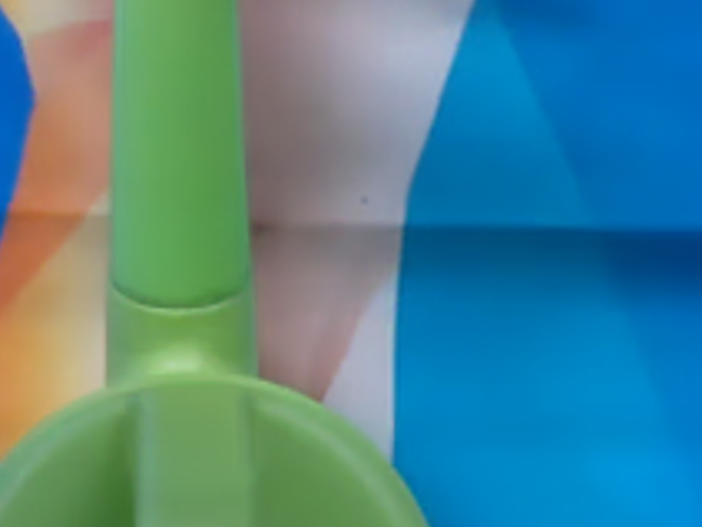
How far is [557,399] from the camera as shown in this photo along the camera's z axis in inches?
17.73

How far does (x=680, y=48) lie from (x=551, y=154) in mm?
49

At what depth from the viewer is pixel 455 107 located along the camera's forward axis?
452 millimetres

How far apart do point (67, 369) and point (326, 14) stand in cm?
13.0

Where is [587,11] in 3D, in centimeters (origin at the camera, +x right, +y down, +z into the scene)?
(7.0, -7.4, 45.8)

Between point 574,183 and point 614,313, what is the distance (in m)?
0.04

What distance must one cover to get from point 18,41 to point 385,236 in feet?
0.41

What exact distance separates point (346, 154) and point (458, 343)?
65mm

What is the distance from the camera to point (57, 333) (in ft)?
1.44

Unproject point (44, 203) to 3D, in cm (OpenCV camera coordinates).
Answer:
(-9.1, -1.8, 44.0)

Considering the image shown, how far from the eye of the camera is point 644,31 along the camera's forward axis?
458 mm

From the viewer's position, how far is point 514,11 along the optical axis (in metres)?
0.46

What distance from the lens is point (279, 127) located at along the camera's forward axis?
0.45m

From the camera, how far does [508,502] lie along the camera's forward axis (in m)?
0.45

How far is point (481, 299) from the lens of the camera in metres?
0.45

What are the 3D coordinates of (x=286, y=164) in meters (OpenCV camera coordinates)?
(-0.019, -0.029, 0.447)

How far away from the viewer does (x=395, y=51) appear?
45.2cm
